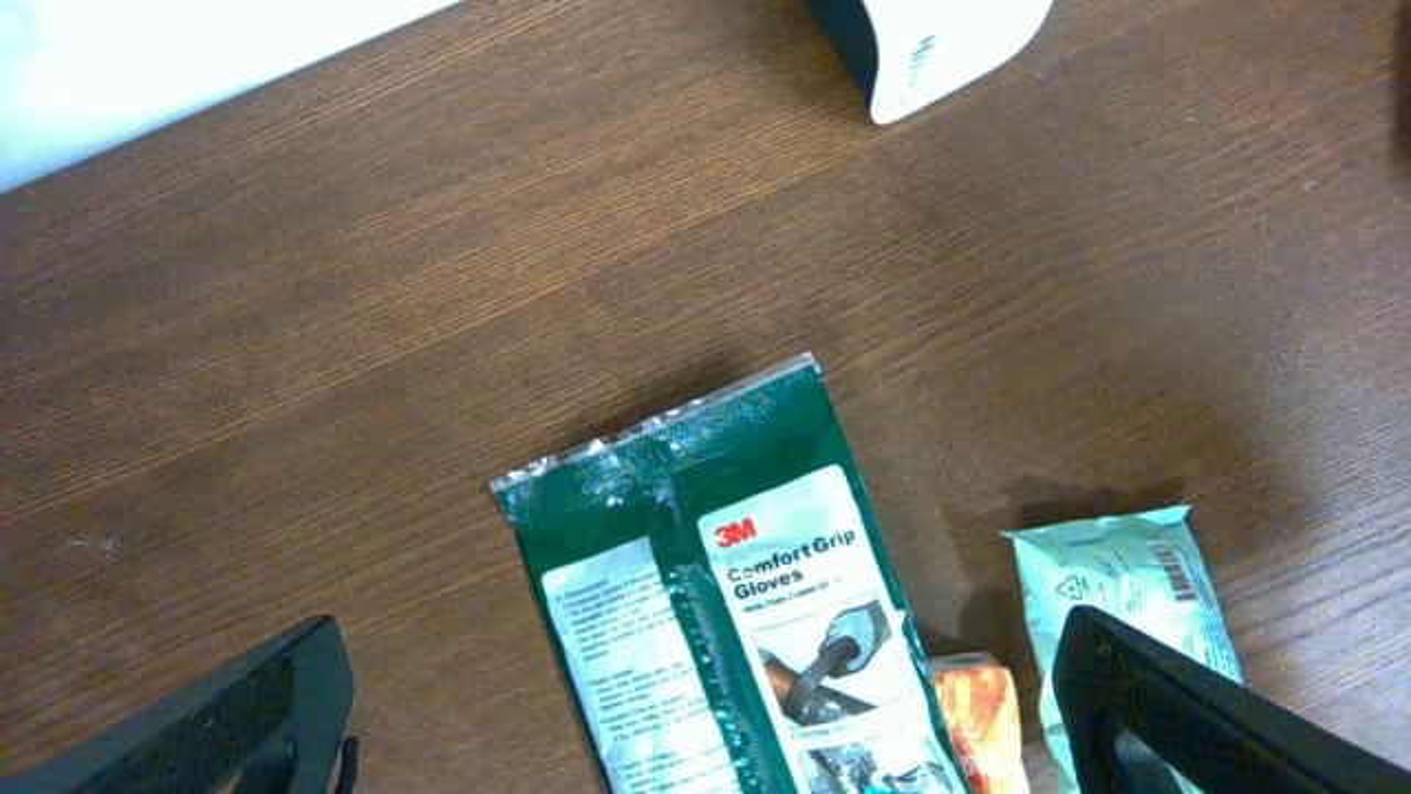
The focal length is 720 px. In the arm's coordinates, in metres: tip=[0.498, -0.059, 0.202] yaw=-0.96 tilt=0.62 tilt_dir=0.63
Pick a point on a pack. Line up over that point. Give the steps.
Pack: pixel (717, 587)
Going straight down, the gripper lands at: (712, 566)
Gap right in the image ≈ 0.002 m
Gap up in the image ≈ -0.008 m
Image right, in the arm's axes = (cos(yaw), sin(yaw)) = (cos(-0.96), sin(-0.96)) = (0.574, -0.819)
Image up, in the arm's axes = (-sin(yaw), cos(yaw)) = (0.819, 0.574)
Move = gap right × image right + gap up × image up = 0.002 × (0.574, -0.819) + (-0.008) × (0.819, 0.574) = (-0.005, -0.006) m
Target = tip + move = (0.498, -0.059) + (-0.005, -0.006) = (0.493, -0.065) m
Length of the move = √((-0.005)² + (-0.006)²) = 0.008 m
Already lined up (within 0.02 m)? 0.008 < 0.02, so yes
